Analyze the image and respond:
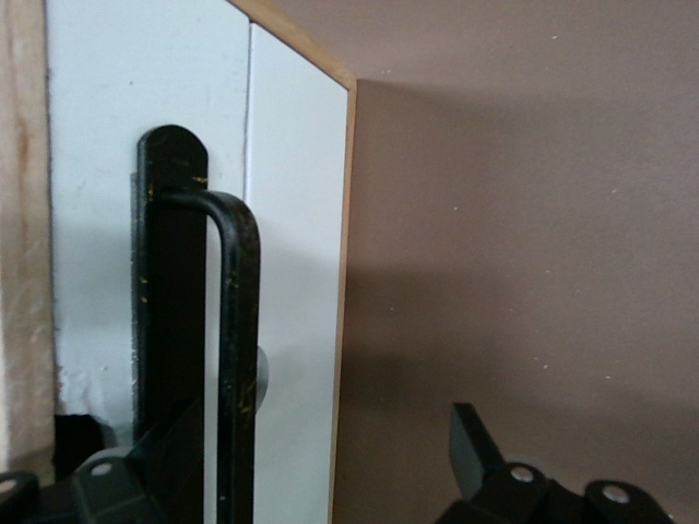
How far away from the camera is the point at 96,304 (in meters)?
0.13

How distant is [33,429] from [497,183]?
0.24m

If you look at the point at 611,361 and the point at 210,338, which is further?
the point at 611,361

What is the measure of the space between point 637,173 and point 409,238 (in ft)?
0.43

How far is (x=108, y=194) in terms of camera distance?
126mm

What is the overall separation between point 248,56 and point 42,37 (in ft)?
0.28

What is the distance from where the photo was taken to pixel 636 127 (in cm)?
22.3

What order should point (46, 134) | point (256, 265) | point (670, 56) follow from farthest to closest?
point (670, 56)
point (256, 265)
point (46, 134)

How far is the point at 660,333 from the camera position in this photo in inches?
8.88

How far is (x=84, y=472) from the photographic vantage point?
0.345ft

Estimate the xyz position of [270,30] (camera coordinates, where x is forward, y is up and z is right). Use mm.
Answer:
(190, 107, -37)

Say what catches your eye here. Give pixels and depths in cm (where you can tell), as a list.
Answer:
- black wire handle [235, 361]
- drawer [296, 274]: 23.3 cm

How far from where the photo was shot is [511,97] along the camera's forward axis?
24.6cm

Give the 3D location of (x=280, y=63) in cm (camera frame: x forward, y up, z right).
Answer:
(19.9, 9.6, -3.4)

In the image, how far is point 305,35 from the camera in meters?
0.22

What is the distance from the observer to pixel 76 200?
117mm

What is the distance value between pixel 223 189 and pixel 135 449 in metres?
0.10

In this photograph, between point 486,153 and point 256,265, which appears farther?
point 486,153
